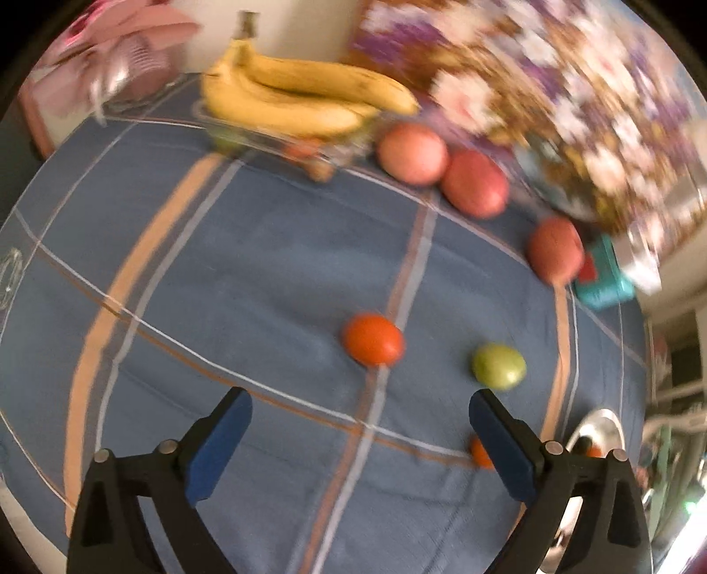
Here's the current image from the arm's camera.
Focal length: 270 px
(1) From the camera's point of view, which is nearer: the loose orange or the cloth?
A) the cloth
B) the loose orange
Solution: B) the loose orange
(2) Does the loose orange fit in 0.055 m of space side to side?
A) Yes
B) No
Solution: A) Yes
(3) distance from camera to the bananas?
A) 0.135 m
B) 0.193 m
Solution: B) 0.193 m
